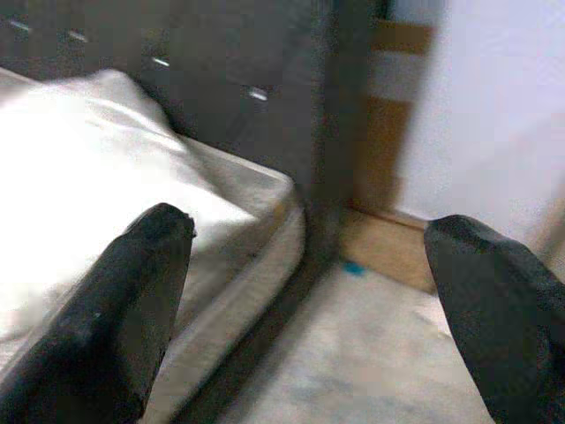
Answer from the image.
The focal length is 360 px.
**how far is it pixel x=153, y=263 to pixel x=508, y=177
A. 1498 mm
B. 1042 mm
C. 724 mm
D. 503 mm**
B.

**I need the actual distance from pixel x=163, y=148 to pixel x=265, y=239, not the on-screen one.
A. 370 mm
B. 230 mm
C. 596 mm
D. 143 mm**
B.

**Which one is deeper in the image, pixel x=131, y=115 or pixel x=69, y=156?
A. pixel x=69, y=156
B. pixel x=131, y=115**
B.

